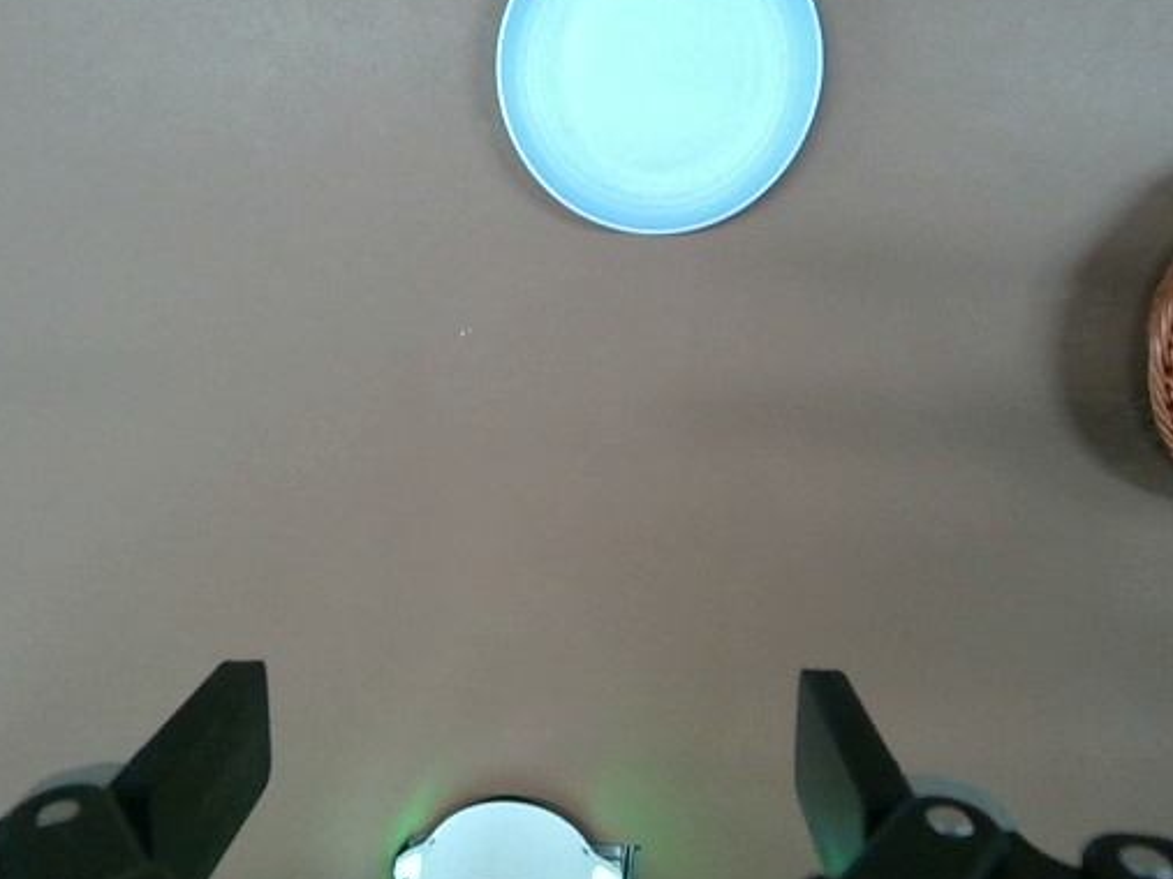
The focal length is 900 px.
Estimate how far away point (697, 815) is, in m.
0.73
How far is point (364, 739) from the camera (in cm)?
71.8
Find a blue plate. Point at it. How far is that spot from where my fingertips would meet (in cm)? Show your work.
Where the fingertips would meet: at (534, 721), depth ≈ 16.4 cm
Blue plate: at (662, 47), depth ≈ 55.8 cm
Ahead = object depth - fingertip depth = 55.8 - 16.4 = 39.4 cm
Right of the fingertips ≈ 5.6 cm
Down from the fingertips ≈ -27.1 cm
Straight-line distance = √(ahead² + right² + down²) = √(39.4² + 5.6² + (-27.1)²) = 48.1 cm
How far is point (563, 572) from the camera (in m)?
0.67
